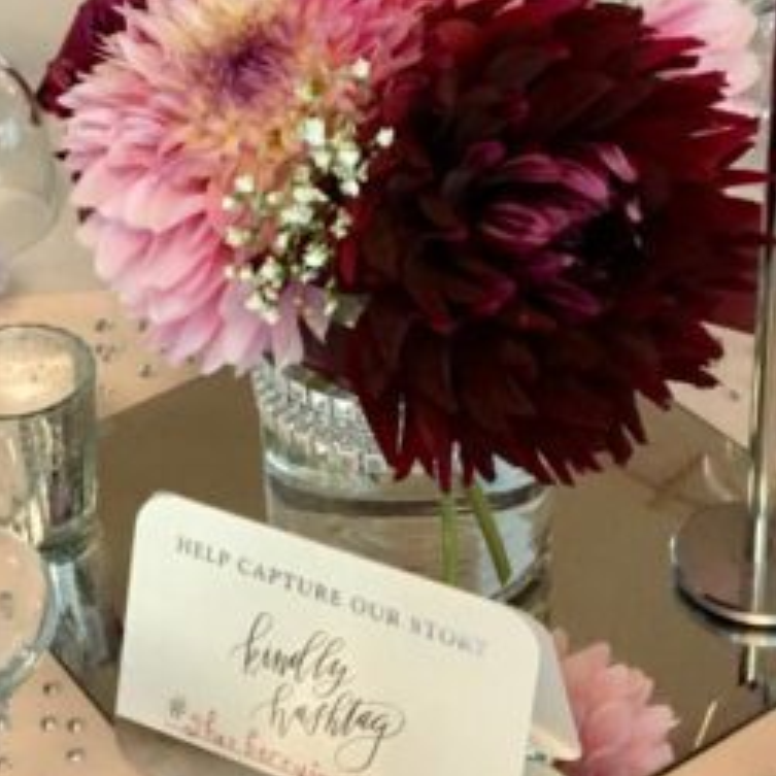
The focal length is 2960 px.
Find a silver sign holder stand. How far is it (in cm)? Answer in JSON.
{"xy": [765, 536], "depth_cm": 97.3}
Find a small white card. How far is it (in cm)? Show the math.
Pixel: (338, 675)
Edges: (131, 585), (573, 755)
Size in pixels = √((573 - 131)² + (755 - 585)²) = 474 px
Physical size ≈ 14.1 cm
Depth = focal length × physical size / size in pixels = 2960 × 14.1 / 474 = 88.1 cm
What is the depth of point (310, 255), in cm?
82.4
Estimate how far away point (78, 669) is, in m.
0.98
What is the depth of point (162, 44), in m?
0.86
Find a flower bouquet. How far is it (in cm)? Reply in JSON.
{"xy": [428, 134], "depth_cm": 80.7}
